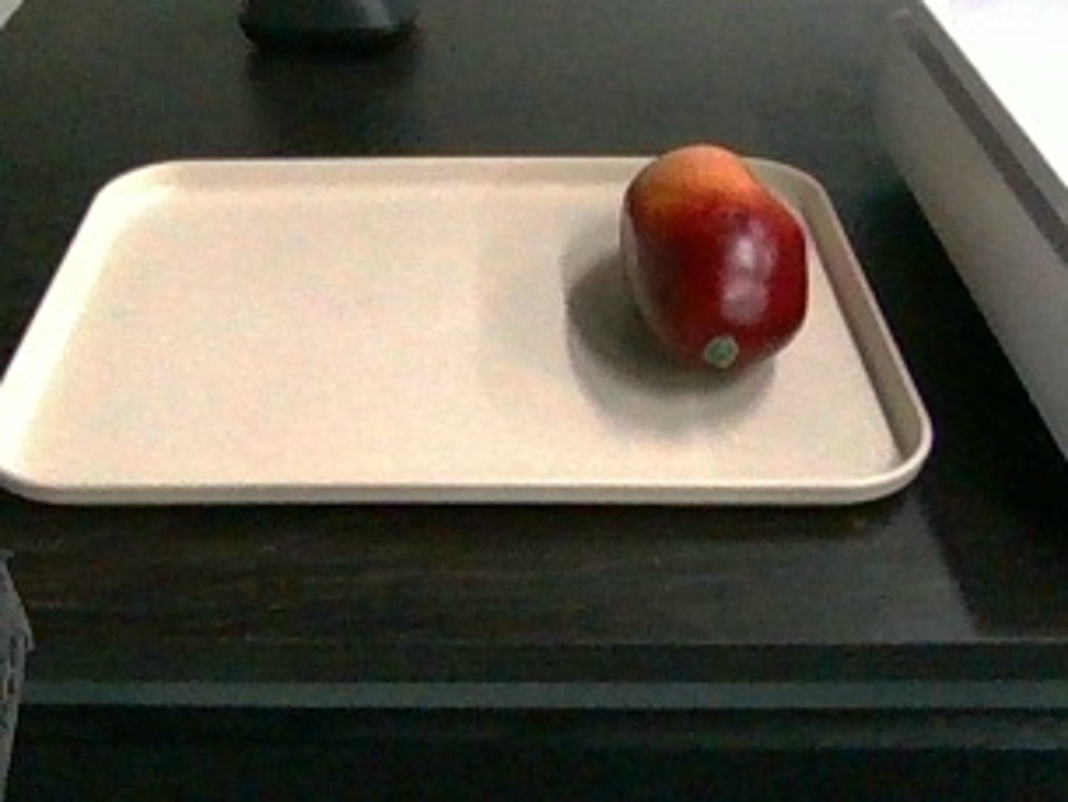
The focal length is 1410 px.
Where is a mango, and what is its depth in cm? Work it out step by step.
Location: (716, 253)
Edges: (638, 307), (790, 206)
Size in pixels = √((790 − 638)² + (307 − 206)²) = 182 px
Real size ≈ 6.5 cm
Depth = focal length × real size / size in pixels = 1410 × 6.5 / 182 = 50.4 cm
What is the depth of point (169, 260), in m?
0.56
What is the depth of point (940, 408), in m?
0.47
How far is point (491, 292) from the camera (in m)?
0.54
